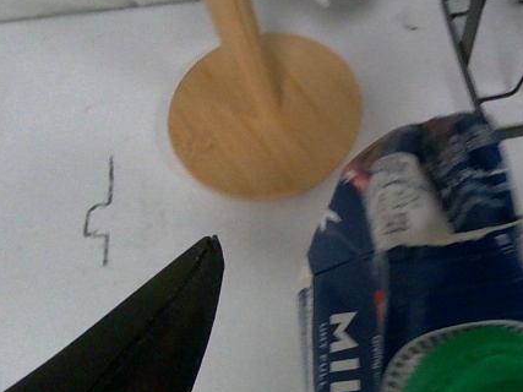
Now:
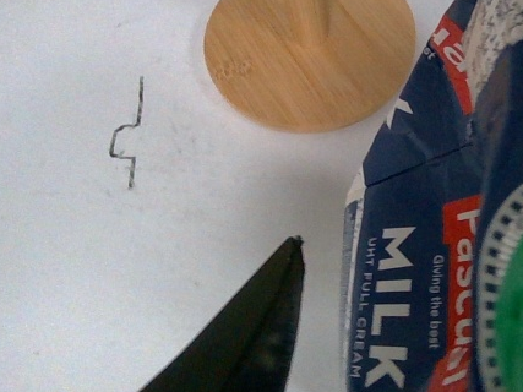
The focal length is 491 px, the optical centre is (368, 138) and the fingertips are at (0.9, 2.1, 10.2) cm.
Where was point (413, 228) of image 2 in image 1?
[354, 313]
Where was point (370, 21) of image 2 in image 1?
[319, 93]
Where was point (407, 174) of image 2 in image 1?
[343, 266]
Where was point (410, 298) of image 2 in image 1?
[359, 374]
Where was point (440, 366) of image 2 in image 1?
out of view
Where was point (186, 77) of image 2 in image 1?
[153, 155]
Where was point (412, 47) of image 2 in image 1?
[358, 114]
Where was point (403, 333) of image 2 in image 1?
out of view
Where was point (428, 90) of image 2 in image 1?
[348, 205]
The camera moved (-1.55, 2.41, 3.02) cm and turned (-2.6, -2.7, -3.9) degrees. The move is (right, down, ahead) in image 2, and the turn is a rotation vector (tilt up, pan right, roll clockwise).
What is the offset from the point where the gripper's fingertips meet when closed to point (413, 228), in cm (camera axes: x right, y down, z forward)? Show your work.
Match in image 1: (354, 313)
Lens distortion: small
Without the rotation = (354, 313) rotated by (2.6, 2.7, 3.9) degrees = (366, 288)
Shift in y = 288 − 228 = 60 px
Pixels from centre = 288 − 138 = 150 px
Depth = (focal length × move down − pixels from centre × move ahead) / shift = (491 × 2.41 − 150 × 3.02) / 60 = (1183.31 − 453) / 60 = 730.31 / 60 = 12.2 cm
Right of the camera = (x − centre x) × depth / focal length = (413 − 368) × 12.2 / 491 = 1.1 cm
Down from the camera = (y − centre y) × depth / focal length = (228 − 138) × 12.2 / 491 = 2.2 cm
From the fingertips = (right, down, depth) − fingertips = (1.1, 2.2, 12.2) − (0.9, 2.1, 10.2) = (0.2, 0.1, 2.0) cm
Would the fingertips close on that exact spot? no
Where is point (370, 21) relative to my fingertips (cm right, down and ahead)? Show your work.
Match in image 1: (319, 93)
Lens distortion: small
Without the rotation = (319, 93) rotated by (2.6, 2.7, 3.9) degrees = (346, 68)
Shift in y = 68 − 21 = 47 px
Pixels from centre = 68 − 138 = -70 px
Depth = (focal length × move down − pixels from centre × move ahead) / shift = (491 × 2.41 − (-70) × 3.02) / 47 = (1183.31 − (-211.4)) / 47 = 1394.71 / 47 = 29.7 cm
Right of the camera = (x − centre x) × depth / focal length = (370 − 368) × 29.7 / 491 = 0.1 cm
Down from the camera = (y − centre y) × depth / focal length = (21 − 138) × 29.7 / 491 = -7.1 cm
From the fingertips = (right, down, depth) − fingertips = (0.1, -7.1, 29.7) − (0.9, 2.1, 10.2) = (-0.8, -9.2, 19.5) cm
Would the fingertips close on that exact spot? no
